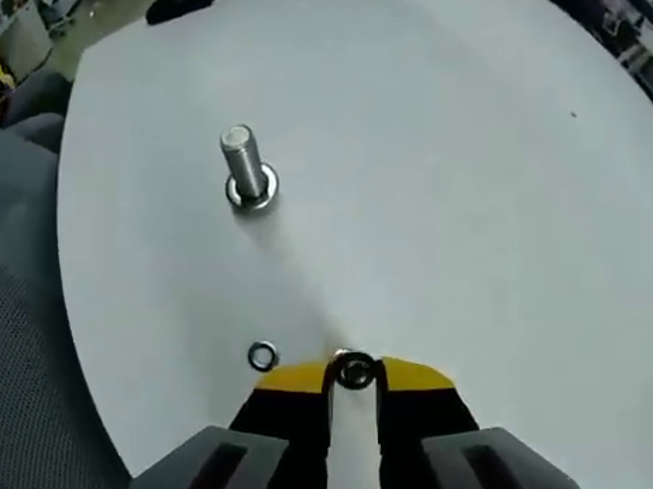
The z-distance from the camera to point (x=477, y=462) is 0.044 m.
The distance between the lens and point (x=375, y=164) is 0.217 m.
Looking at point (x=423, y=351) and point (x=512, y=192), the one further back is point (x=512, y=192).
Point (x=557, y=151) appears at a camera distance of 0.238 m.
